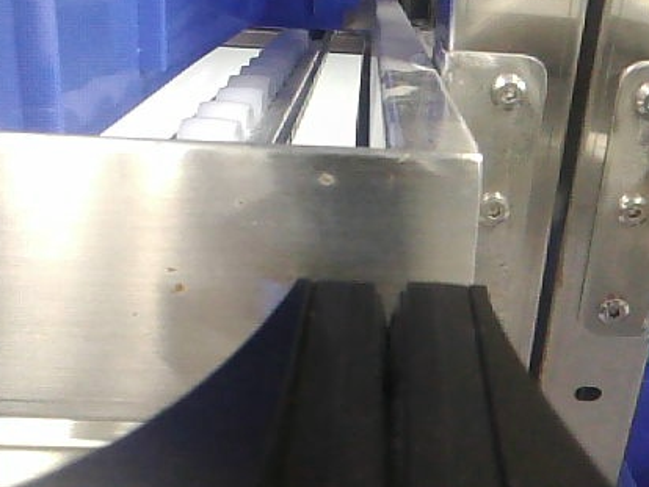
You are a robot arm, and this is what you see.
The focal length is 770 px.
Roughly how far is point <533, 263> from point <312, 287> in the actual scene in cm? Best guess: 23.1 centimeters.
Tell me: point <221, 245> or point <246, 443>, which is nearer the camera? It looks like point <246, 443> is nearer.
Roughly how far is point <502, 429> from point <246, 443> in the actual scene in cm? Around 2.6 centimeters, point to point.
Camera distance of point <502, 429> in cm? Approximately 8.0 centimeters.
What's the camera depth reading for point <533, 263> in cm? Its depth is about 32.7 centimeters.
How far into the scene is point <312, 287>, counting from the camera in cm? Around 11.5 centimeters.
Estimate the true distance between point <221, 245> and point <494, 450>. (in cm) It comes to 11.1 centimeters.
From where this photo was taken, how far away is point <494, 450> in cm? Maybe 7.6 centimeters.
